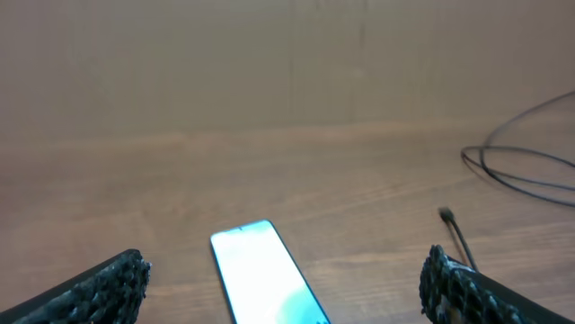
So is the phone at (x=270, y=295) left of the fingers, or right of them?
left
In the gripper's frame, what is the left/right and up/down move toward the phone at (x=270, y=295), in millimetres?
left: 16; down: 157
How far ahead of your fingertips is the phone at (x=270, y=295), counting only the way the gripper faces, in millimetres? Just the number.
117
